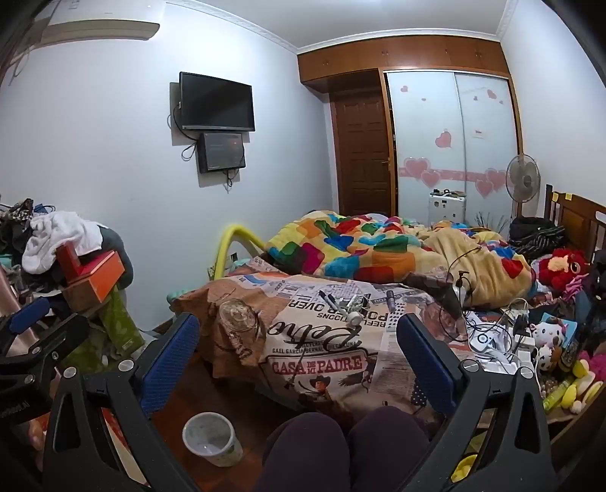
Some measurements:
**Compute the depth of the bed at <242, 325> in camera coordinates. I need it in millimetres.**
692mm

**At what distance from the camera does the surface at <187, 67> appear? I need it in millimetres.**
1139mm

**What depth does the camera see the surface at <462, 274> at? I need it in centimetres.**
65.0cm

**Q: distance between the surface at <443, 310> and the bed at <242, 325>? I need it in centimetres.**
67.0cm

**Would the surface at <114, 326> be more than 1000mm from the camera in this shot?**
no

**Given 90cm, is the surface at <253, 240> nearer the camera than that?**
no

